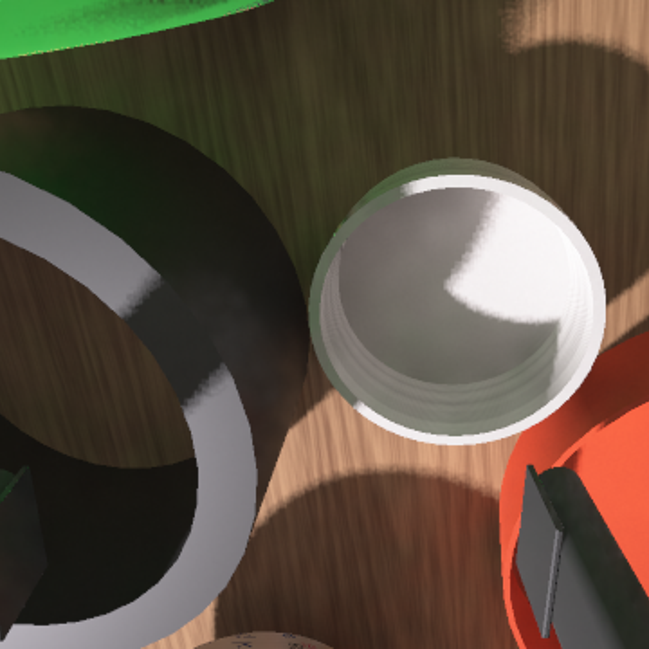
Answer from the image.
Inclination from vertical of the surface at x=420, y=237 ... 90°
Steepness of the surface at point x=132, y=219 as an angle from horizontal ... 90°
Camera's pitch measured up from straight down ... 26°
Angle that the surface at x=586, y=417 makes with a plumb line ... 2°
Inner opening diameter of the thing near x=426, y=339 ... 0.047 m
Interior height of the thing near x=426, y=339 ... 0.018 m
